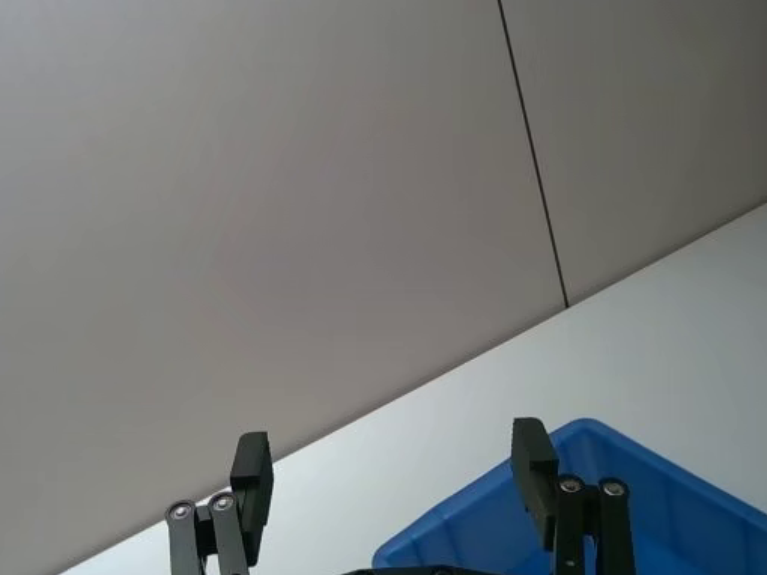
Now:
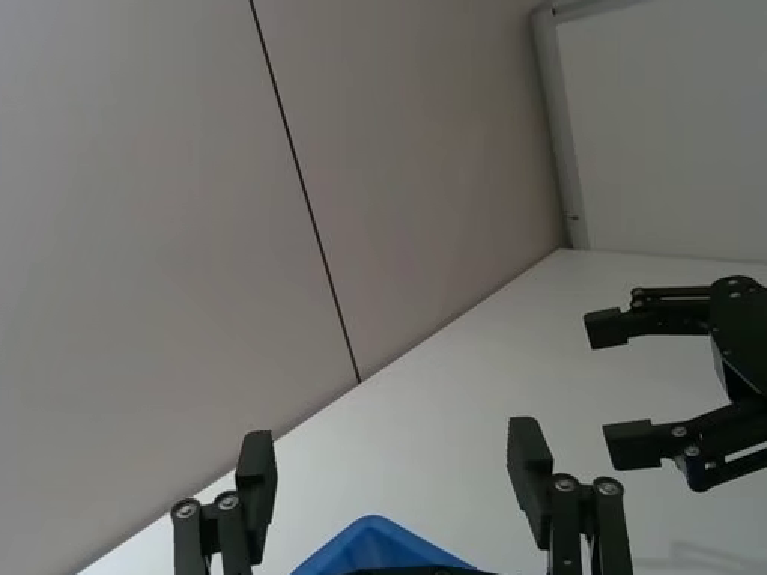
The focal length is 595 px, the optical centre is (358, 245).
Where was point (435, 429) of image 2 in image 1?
[648, 356]
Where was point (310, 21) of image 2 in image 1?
out of view
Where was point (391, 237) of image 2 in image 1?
[610, 163]
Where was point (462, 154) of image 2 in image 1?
[697, 75]
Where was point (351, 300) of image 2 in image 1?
[564, 225]
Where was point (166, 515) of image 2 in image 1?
[388, 402]
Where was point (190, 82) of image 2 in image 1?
[421, 11]
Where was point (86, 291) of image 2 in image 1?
[330, 204]
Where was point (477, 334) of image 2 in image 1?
[699, 268]
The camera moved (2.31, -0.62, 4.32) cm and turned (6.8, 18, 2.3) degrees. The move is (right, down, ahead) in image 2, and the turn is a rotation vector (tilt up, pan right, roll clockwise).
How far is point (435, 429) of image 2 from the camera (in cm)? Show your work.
In image 1: (648, 356)
Lens distortion: small
Without the rotation = (648, 356) rotated by (-6.8, -18, -2.3) degrees = (451, 410)
Disparity in y = 410 - 429 = -19 px
Pixels from centre = 410 - 245 = 165 px
Depth = (focal length × move down - pixels from centre × move ahead) / disparity = (595 × (-0.62) - 165 × 4.32) / (-19) = (-368.9 - 712.8) / (-19) = -1081.7 / (-19) = 56.9 cm
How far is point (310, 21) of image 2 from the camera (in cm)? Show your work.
In image 1: out of view, so can't triangulate
Estimated depth ≈ 60.3 cm
